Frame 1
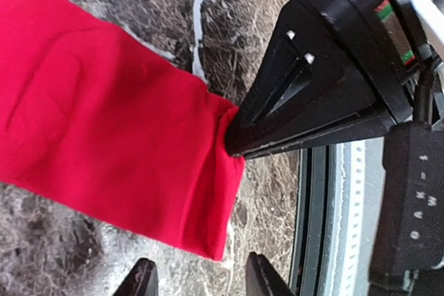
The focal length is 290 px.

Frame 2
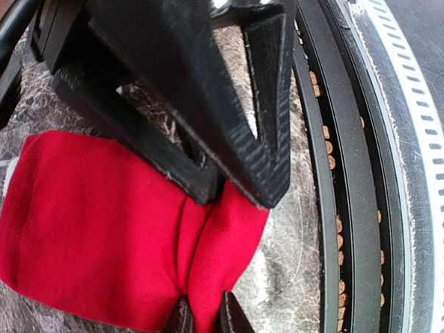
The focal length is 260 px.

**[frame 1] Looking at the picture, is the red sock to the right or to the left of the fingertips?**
left

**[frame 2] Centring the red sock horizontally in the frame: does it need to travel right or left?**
right

